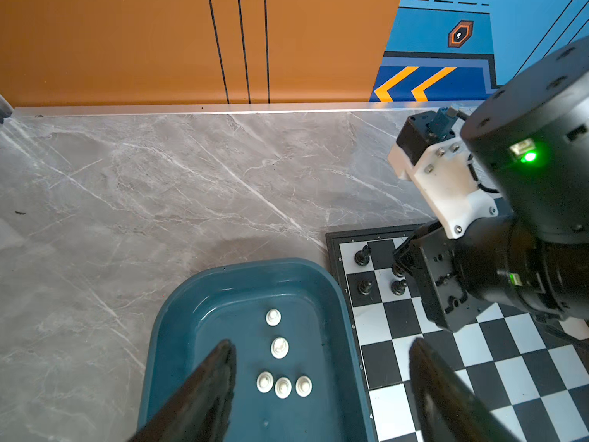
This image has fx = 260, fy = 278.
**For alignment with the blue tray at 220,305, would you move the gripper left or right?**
Pretty sure it's left.

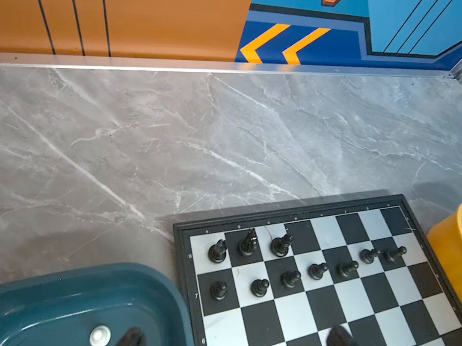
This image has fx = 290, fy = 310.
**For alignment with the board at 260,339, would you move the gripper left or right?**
Pretty sure it's right.

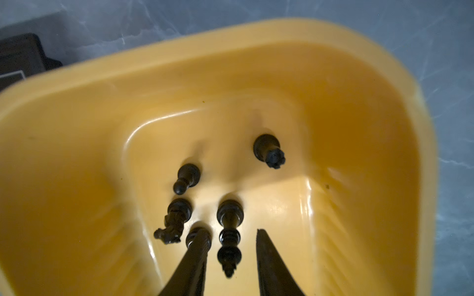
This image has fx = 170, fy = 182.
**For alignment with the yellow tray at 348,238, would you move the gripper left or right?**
Pretty sure it's right.

